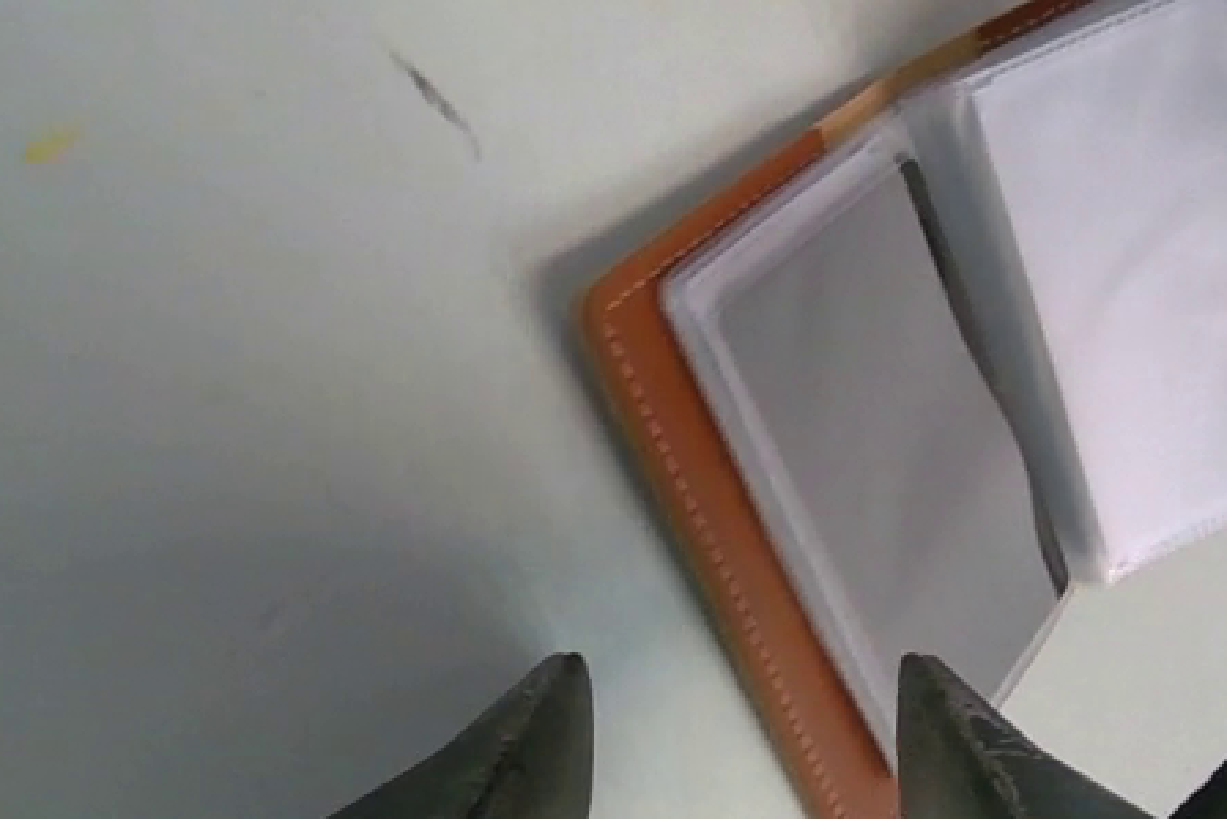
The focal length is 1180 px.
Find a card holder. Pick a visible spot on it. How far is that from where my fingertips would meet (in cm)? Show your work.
Where the fingertips would meet: pixel (741, 682), depth ≈ 14.9 cm
Card holder: pixel (1058, 220), depth ≈ 19.7 cm
Ahead = object depth - fingertip depth = 19.7 - 14.9 = 4.8 cm
Right of the fingertips ≈ 5.3 cm
Down from the fingertips ≈ -7.2 cm
Straight-line distance = √(ahead² + right² + down²) = √(4.8² + 5.3² + (-7.2)²) = 10.1 cm
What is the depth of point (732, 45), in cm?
17.2
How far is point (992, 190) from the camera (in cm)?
19.3
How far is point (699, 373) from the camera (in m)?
0.160
